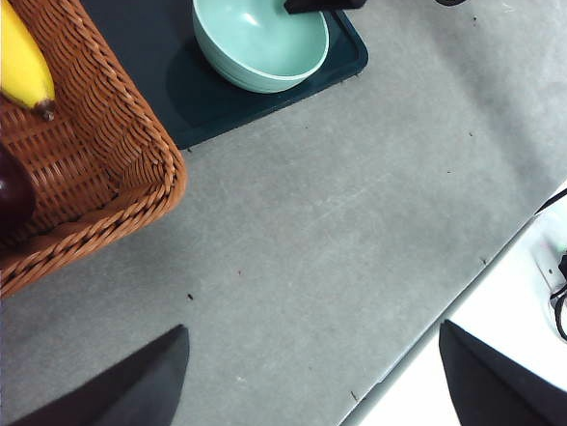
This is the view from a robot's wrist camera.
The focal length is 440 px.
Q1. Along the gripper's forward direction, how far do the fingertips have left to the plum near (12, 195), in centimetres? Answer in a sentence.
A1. The gripper's remaining advance to be level with the plum near (12, 195) is 13.7 cm.

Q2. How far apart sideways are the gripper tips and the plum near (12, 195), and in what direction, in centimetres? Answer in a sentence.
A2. The lateral shift required before the jaws line up with the plum near (12, 195) is 17.4 cm to the left.

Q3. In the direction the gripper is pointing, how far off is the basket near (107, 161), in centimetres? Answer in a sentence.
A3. The basket near (107, 161) lies ahead of the gripper tips, along the gripper axis, by 21.1 cm.

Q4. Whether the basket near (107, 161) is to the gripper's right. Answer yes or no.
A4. No

